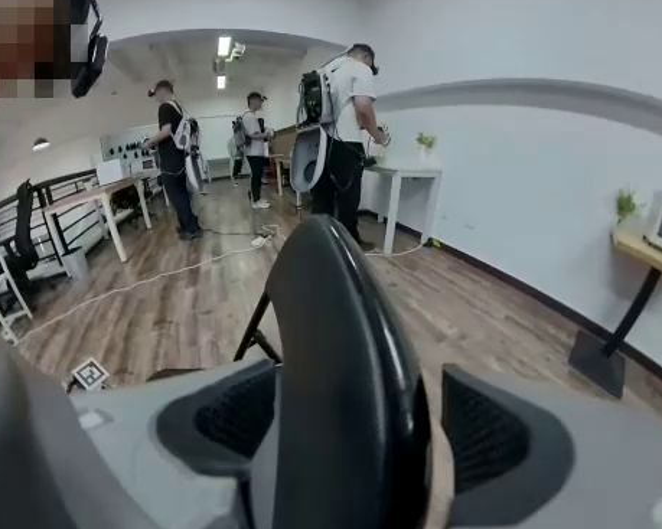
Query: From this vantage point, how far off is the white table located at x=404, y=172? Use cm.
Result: 156.2 centimetres.
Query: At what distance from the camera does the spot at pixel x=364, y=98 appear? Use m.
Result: 1.211 metres.
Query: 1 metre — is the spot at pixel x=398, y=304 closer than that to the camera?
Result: No.
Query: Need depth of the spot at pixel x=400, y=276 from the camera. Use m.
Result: 1.611 metres.
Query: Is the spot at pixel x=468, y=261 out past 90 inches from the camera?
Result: No.
